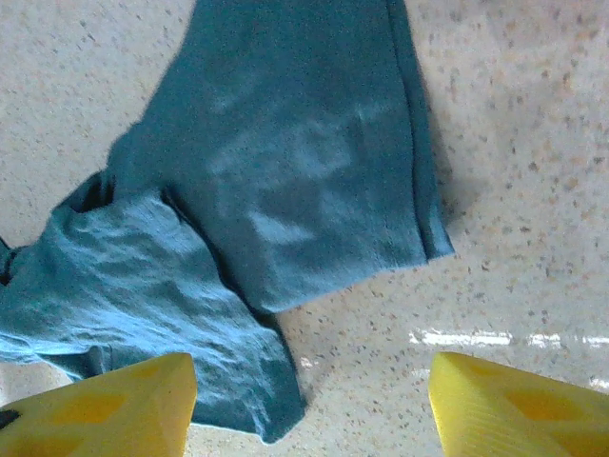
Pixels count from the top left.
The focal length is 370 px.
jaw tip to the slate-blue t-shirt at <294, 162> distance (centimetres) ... 10.1
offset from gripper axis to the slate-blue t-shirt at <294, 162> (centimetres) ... 0.7 to the left, then 2.6 up
